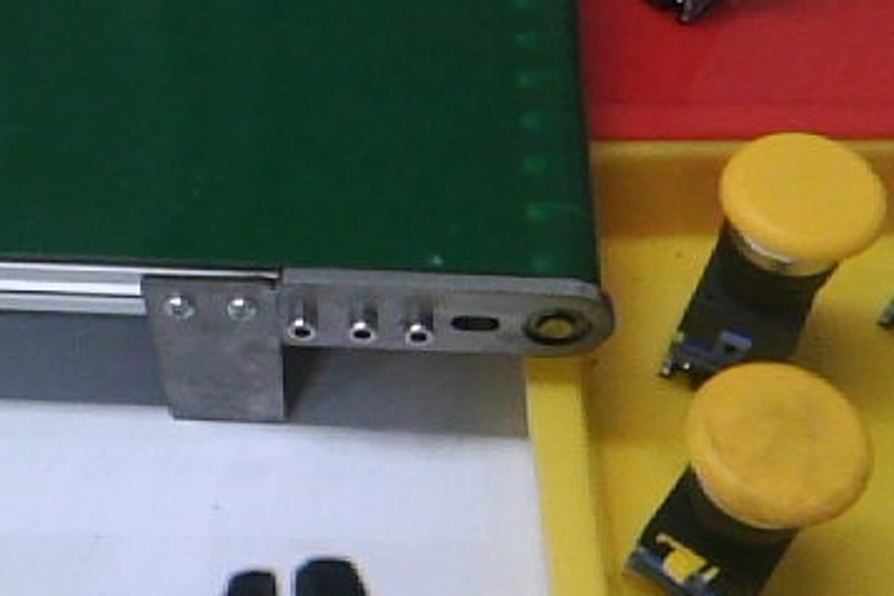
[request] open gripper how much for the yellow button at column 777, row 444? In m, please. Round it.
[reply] 0.04 metres, roughly.
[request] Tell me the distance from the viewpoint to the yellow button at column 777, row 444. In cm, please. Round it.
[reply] The yellow button at column 777, row 444 sits about 26 centimetres away.
